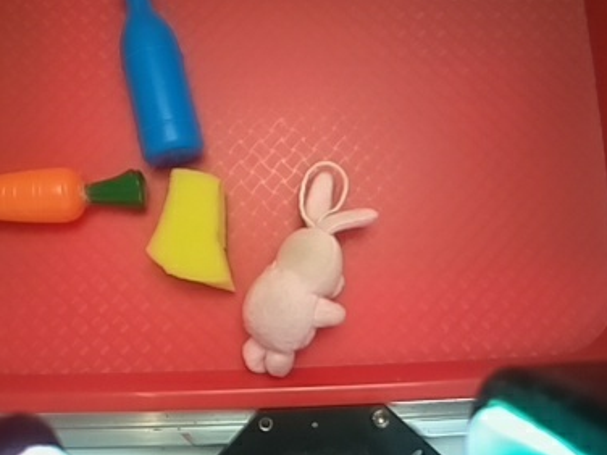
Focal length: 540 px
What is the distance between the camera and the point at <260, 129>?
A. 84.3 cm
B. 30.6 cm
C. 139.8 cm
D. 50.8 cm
B
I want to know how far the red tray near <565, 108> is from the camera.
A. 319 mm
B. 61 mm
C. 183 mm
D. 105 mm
A
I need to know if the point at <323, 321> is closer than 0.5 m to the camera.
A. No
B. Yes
B
